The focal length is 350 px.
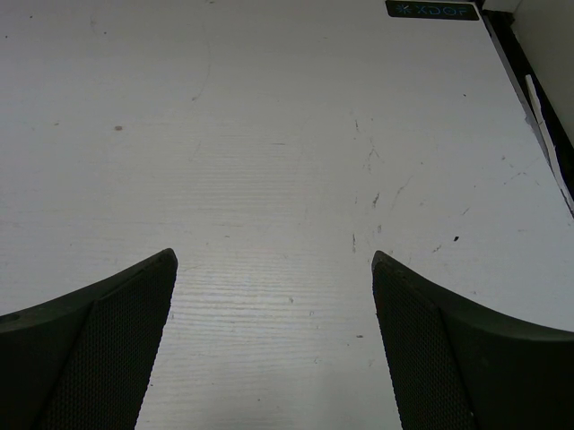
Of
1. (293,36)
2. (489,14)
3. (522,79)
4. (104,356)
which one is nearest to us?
(104,356)

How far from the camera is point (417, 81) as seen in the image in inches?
14.20

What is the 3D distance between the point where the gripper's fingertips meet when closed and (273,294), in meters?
0.11

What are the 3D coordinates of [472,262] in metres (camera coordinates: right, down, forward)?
(0.142, 0.033, 0.268)

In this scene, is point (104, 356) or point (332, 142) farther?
point (332, 142)

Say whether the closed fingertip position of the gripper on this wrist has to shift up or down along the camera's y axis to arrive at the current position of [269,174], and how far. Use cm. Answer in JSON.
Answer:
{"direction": "up", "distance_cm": 5.6}

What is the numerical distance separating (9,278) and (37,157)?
108 millimetres

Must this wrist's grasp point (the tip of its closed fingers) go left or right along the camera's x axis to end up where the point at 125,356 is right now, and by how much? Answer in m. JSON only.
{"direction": "left", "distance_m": 0.042}

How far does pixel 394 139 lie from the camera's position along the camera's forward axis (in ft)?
1.06

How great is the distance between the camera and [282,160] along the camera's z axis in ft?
1.00

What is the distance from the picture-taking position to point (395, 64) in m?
0.37

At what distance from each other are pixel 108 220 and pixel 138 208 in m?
0.02

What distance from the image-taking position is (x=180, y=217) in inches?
10.83

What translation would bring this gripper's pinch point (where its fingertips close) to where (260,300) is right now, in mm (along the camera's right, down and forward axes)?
(-12, 40, 97)

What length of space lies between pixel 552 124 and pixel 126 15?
1.648 ft

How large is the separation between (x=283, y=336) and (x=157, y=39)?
333 millimetres

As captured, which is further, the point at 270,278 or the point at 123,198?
the point at 123,198

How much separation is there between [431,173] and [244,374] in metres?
0.22

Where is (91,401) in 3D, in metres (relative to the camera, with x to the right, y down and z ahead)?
(-0.049, 0.046, 0.087)

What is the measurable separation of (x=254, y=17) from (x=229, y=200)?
0.801ft

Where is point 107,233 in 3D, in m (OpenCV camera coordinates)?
(-0.137, 0.010, 0.265)

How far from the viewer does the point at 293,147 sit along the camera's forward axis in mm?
313

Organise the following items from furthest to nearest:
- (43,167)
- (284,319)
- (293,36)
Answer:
(293,36)
(43,167)
(284,319)

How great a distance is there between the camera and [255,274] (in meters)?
0.26

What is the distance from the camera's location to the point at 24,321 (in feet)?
0.25

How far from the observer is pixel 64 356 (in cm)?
7.6

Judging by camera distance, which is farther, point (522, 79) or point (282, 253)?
point (522, 79)
